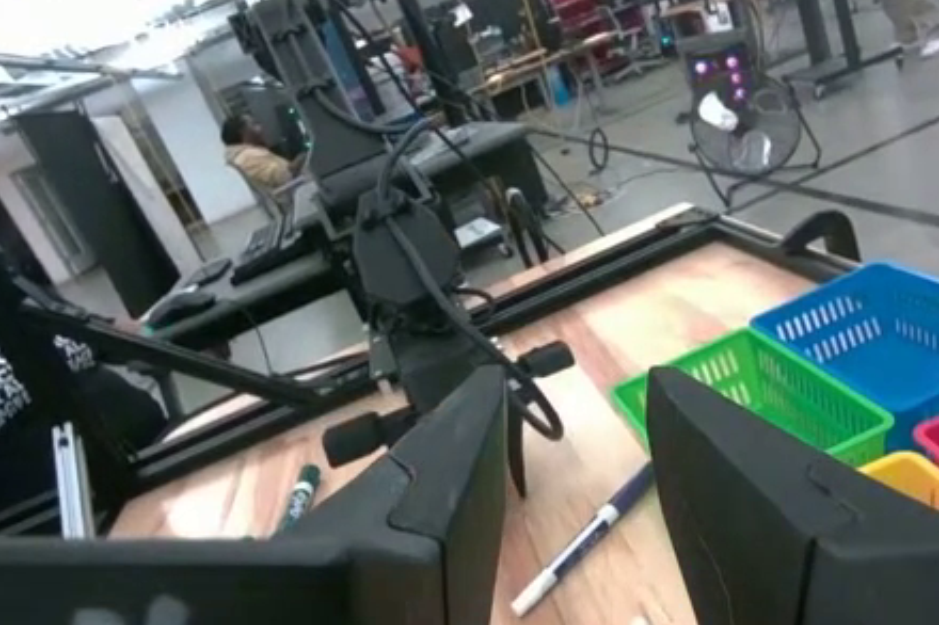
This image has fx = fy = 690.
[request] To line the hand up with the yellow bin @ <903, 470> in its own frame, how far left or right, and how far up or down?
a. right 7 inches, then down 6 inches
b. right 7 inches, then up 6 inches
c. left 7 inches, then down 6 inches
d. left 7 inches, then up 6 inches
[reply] a. right 7 inches, then down 6 inches
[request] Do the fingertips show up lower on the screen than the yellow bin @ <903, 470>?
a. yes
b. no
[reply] b. no
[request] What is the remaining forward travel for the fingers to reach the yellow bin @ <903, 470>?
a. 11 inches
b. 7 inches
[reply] b. 7 inches
